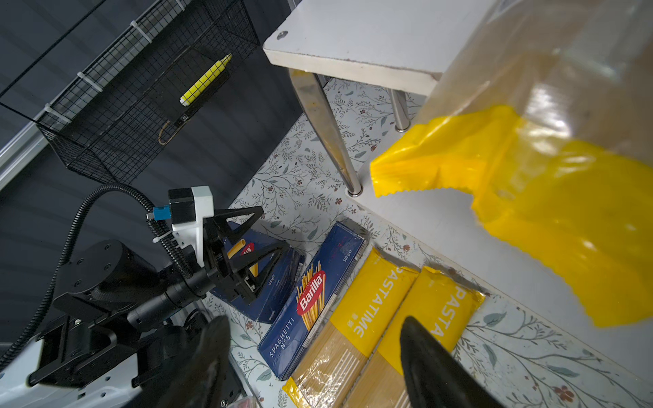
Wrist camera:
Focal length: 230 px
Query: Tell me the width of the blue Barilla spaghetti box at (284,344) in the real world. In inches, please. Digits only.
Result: 2.7
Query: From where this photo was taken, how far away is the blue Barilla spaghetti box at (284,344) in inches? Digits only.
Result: 15.7
